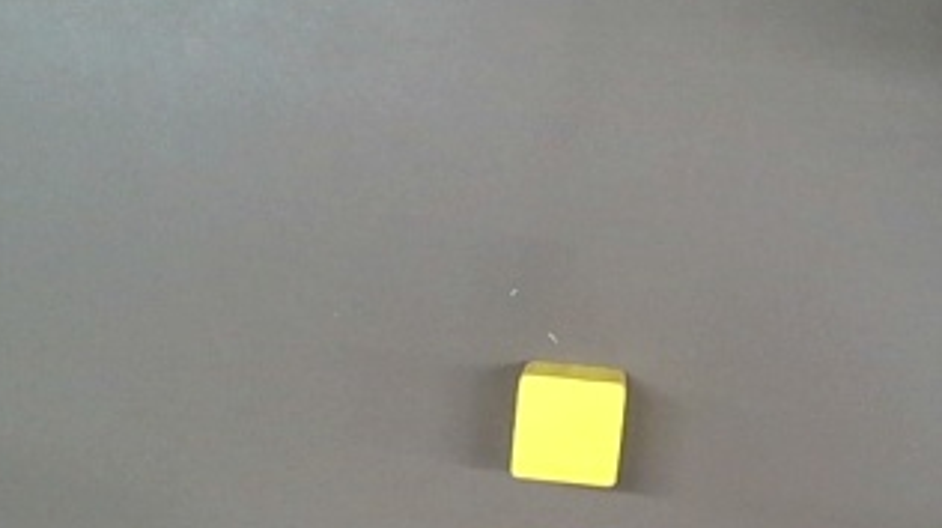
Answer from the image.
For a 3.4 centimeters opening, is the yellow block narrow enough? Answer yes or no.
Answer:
No.
